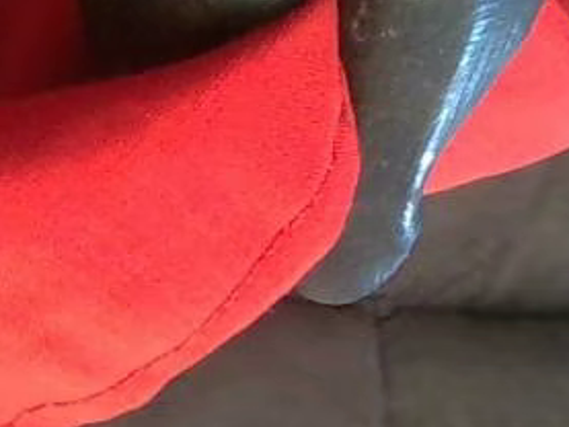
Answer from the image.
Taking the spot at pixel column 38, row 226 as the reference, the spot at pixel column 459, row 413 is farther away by 21.3 inches.
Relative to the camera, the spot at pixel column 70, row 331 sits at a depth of 2.7 inches.
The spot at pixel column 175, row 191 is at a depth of 2.4 inches.
